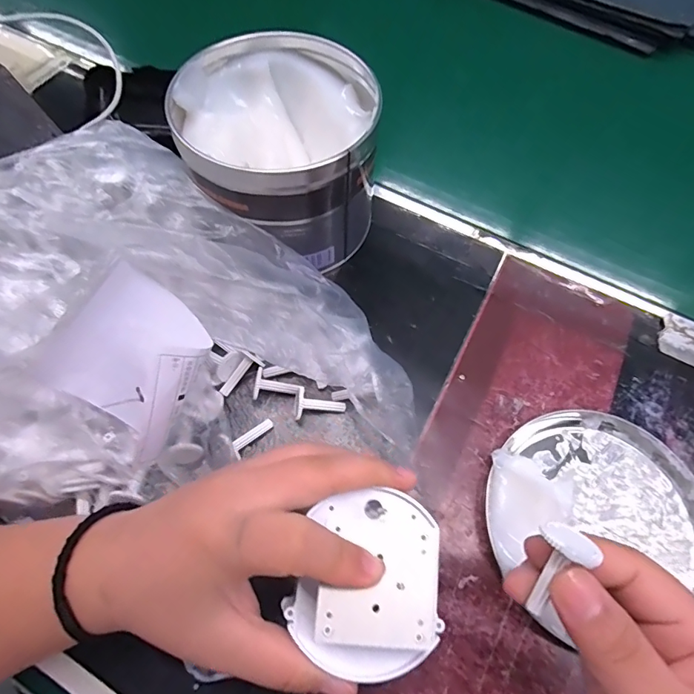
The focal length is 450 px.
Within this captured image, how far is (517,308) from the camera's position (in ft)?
1.07

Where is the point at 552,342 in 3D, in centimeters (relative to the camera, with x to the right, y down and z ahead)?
(14.4, -0.3, 31.4)

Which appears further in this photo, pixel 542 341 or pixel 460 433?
pixel 542 341

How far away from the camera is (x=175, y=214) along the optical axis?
0.907 feet

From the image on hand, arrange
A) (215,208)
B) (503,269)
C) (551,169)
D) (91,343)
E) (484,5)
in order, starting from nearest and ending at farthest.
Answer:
1. (91,343)
2. (215,208)
3. (503,269)
4. (484,5)
5. (551,169)

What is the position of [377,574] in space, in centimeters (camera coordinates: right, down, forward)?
(1.1, 8.3, 16.4)

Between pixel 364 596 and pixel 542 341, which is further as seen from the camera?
pixel 542 341

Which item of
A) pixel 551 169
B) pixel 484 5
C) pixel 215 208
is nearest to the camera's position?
pixel 215 208

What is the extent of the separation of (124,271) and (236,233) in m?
0.07

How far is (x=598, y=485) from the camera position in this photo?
0.27 metres

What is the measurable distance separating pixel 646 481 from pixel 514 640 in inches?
4.94

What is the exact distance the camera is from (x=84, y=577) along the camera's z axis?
0.607 ft

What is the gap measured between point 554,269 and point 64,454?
350 mm

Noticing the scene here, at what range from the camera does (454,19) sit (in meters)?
0.56

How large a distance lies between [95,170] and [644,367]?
0.39 m

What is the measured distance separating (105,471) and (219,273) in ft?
0.43

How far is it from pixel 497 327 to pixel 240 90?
9.55 inches

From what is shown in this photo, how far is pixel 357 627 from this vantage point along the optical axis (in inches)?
6.38

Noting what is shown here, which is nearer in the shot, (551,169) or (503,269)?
(503,269)

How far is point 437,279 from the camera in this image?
0.34 m

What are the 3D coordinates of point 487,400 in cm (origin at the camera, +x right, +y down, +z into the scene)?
(9.2, 3.5, 29.3)

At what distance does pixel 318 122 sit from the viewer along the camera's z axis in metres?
0.32

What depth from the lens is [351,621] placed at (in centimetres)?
16.2
